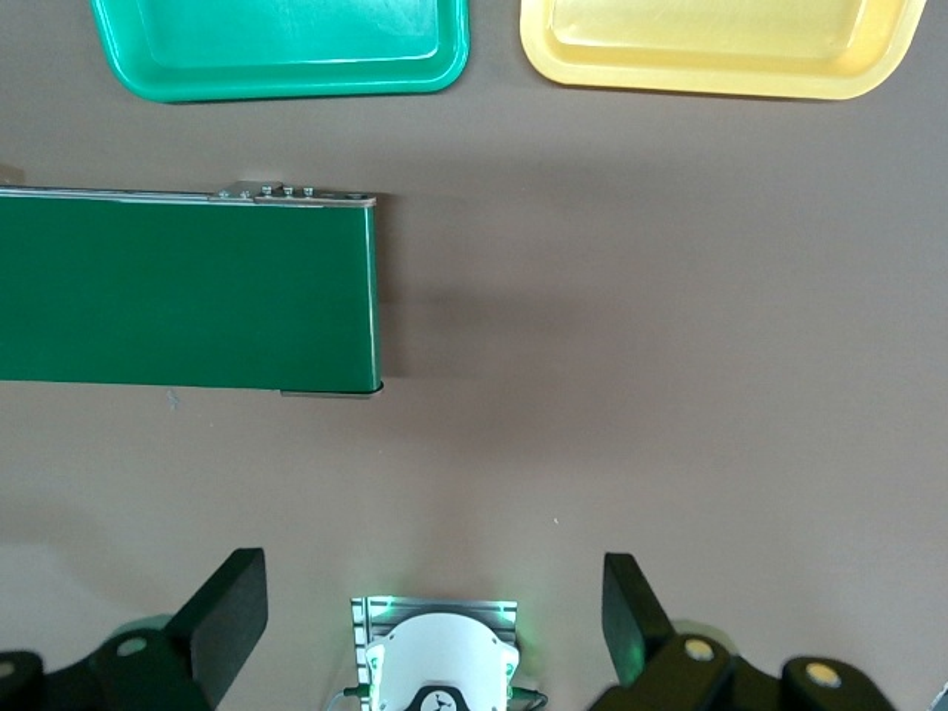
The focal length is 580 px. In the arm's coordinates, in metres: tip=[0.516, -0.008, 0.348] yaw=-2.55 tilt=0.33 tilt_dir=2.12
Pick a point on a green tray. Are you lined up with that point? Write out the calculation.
Green tray: at (172, 51)
Going straight down, the gripper lands at: (464, 248)
Offset right in the image ≈ -0.209 m
Offset up in the image ≈ 0.151 m
Image right, in the arm's axes = (cos(yaw), sin(yaw)) = (cos(-2.55), sin(-2.55)) = (-0.830, -0.558)
Image up, in the arm's axes = (-sin(yaw), cos(yaw)) = (0.558, -0.830)
Move = offset right × image right + offset up × image up = -0.209 × (-0.830, -0.558) + 0.151 × (0.558, -0.830) = (0.258, -0.009) m
Goal = tip + move = (0.516, -0.008) + (0.258, -0.009) = (0.774, -0.017) m
Length of the move = √(0.258² + (-0.009)²) = 0.258 m
Lined up (within 0.02 m)? 0.258 ≥ 0.02, so no
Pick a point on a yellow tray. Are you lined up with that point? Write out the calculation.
Yellow tray: at (762, 48)
Going straight down, the gripper lands at: (464, 248)
Offset right in the image ≈ 0.218 m
Offset up in the image ≈ 0.147 m
Image right, in the arm's axes = (cos(yaw), sin(yaw)) = (cos(-2.55), sin(-2.55)) = (-0.830, -0.558)
Image up, in the arm's axes = (-sin(yaw), cos(yaw)) = (0.558, -0.830)
Move = offset right × image right + offset up × image up = 0.218 × (-0.830, -0.558) + 0.147 × (0.558, -0.830) = (-0.099, -0.244) m
Goal = tip + move = (0.516, -0.008) + (-0.099, -0.244) = (0.417, -0.252) m
Length of the move = √((-0.099)² + (-0.244)²) = 0.263 m
Lined up (within 0.02 m)? 0.263 ≥ 0.02, so no
